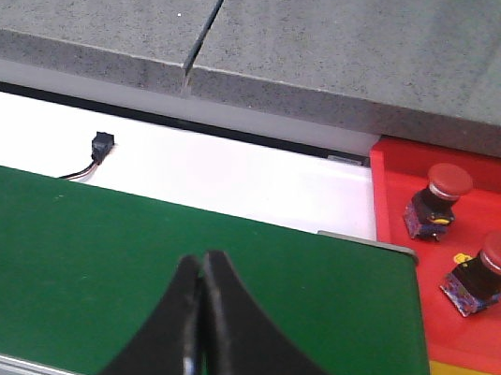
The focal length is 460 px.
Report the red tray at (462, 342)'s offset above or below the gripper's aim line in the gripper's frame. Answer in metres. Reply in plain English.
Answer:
For the arm to point straight at the red tray at (462, 342), its up/down shift in the end effector's frame is 0.202 metres down.
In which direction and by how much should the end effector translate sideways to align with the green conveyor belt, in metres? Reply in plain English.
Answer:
It comes to 0.126 metres left.
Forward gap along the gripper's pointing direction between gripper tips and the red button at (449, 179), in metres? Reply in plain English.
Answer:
Around 0.287 metres forward.
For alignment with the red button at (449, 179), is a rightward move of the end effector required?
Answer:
Yes
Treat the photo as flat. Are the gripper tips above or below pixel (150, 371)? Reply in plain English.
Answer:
The gripper tips appear above pixel (150, 371) in the photo.
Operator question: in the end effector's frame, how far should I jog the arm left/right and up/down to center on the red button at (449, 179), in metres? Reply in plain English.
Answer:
To line the gripper up with the red button at (449, 179) in its own frame, it should move 0.219 metres right and 0.087 metres down.
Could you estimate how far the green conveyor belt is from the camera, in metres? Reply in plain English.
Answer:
The camera is 0.330 metres from the green conveyor belt.
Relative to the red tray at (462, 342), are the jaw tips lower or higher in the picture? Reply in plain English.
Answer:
In the picture, the jaw tips appear higher than the red tray at (462, 342).
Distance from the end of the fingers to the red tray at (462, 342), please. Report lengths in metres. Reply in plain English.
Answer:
0.361 metres from the fingertips.
